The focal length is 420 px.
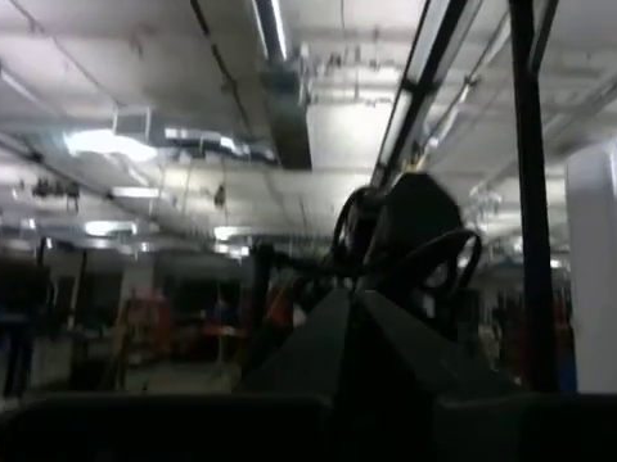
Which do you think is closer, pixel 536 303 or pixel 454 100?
pixel 536 303

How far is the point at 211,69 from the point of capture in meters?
3.041

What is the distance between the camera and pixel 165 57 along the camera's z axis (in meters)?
2.946

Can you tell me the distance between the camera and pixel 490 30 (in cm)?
247.0

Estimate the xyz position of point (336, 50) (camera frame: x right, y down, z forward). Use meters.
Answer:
(0.189, -1.228, 2.834)

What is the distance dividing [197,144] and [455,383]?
13.010 ft

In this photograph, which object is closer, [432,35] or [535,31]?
[535,31]

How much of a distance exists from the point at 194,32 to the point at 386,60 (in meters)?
1.296

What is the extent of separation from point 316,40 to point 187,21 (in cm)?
83.3

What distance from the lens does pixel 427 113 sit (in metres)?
2.438

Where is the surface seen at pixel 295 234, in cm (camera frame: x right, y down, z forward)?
(-16.5, 4.1, 518.1)

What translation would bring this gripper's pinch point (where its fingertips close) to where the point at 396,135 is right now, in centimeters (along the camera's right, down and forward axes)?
(56.6, -64.8, 261.9)

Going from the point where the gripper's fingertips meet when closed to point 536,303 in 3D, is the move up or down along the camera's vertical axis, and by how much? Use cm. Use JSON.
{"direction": "down", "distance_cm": 10.3}

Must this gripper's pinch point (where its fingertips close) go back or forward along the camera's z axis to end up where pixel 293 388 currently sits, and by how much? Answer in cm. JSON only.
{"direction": "back", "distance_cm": 5.0}

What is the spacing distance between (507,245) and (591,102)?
5.731 ft

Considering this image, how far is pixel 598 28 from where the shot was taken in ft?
8.207

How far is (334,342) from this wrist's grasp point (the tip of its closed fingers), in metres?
0.035

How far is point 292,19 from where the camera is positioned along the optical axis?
8.598 feet

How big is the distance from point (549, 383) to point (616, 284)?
10.633ft

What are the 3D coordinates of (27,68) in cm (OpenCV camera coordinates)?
(-204.3, -118.3, 305.5)

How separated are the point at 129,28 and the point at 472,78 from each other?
2302mm

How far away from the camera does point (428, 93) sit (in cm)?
219.1

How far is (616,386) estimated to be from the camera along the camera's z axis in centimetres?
310.8

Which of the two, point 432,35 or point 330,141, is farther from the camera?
point 330,141

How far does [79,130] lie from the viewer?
3696 millimetres

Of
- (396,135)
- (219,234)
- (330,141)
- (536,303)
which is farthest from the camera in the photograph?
(219,234)

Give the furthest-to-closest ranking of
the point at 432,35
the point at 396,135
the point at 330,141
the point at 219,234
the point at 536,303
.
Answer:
the point at 219,234, the point at 330,141, the point at 396,135, the point at 432,35, the point at 536,303
